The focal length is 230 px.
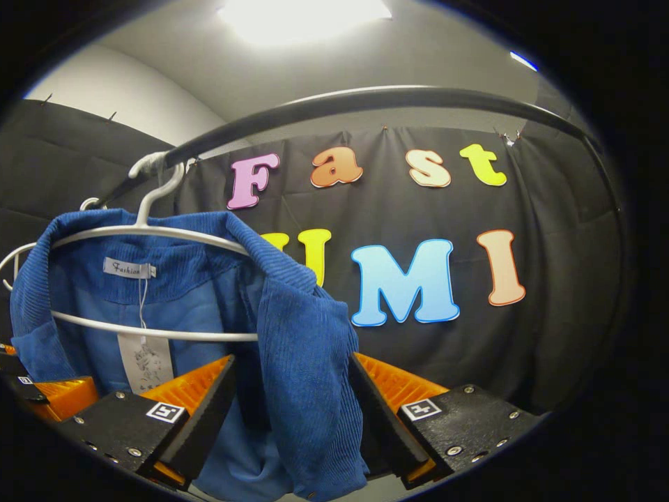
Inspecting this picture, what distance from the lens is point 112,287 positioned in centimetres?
11.7

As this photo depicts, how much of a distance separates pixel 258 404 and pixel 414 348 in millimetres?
594

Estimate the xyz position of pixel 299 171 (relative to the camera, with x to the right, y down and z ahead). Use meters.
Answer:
(-0.141, -0.395, 0.904)

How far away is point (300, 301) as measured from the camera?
0.495 feet

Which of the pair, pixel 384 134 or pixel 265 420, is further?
pixel 384 134

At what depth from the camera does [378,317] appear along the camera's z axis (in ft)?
2.193

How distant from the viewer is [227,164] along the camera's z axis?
0.995m

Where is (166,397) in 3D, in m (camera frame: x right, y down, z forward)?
(-0.075, 0.081, 0.060)

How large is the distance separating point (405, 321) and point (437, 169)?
66.0 cm

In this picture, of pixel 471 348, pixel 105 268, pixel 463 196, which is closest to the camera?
pixel 105 268

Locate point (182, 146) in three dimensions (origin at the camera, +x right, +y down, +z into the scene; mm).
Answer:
(-121, -103, 134)

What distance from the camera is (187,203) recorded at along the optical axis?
37.50 inches

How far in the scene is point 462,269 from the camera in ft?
2.143

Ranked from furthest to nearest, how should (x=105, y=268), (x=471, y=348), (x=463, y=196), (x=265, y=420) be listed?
1. (x=463, y=196)
2. (x=471, y=348)
3. (x=265, y=420)
4. (x=105, y=268)

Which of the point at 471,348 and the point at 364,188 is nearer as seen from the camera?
the point at 471,348

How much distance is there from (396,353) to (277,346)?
60.9 centimetres

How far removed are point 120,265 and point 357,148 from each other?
0.974 m

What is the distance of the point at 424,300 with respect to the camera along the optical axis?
65.3cm

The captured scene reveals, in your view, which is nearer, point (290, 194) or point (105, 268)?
point (105, 268)

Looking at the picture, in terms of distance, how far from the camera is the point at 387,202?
2.577 feet

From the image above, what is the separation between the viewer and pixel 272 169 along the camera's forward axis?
3.063 feet

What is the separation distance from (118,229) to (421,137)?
3.662 ft

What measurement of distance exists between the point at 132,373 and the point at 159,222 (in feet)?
0.535
